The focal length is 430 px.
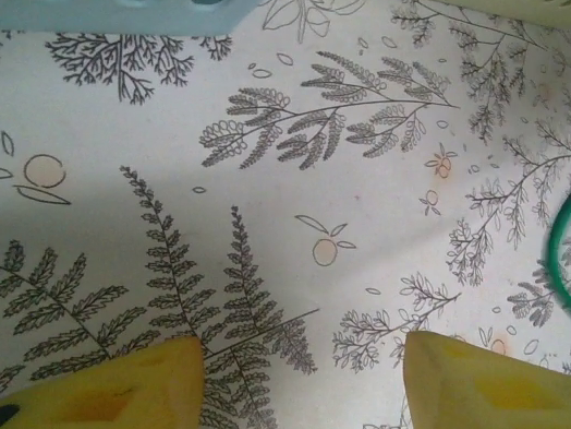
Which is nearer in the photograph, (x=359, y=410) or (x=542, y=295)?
(x=359, y=410)

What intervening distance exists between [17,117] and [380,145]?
0.335ft

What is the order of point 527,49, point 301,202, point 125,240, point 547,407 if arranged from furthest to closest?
point 527,49 → point 301,202 → point 125,240 → point 547,407

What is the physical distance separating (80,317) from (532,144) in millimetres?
196

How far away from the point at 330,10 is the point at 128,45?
2.72 inches

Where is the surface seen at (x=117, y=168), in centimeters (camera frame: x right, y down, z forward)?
(-3.8, -1.0, 9.6)

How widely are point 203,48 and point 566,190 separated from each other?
18.7cm

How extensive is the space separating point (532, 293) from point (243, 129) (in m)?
0.14

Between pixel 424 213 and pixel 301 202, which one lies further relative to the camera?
pixel 424 213

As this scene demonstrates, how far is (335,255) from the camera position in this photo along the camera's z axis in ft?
0.41

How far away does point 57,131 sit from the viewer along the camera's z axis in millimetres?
91

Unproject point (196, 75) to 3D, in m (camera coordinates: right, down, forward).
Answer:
(-0.023, -0.036, 0.109)

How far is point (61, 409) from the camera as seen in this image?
0.07m

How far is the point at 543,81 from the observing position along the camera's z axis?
8.13 inches

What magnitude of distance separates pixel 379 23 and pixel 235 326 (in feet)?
0.38

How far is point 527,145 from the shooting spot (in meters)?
0.19

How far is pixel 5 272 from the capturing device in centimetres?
8.3

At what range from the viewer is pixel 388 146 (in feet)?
0.47

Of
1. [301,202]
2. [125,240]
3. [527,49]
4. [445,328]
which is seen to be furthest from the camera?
[527,49]

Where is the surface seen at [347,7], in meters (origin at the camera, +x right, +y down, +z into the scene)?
(0.021, -0.070, 0.141)

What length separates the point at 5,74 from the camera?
8.7cm

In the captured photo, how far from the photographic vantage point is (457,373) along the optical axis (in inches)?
2.77

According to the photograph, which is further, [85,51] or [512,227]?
[512,227]
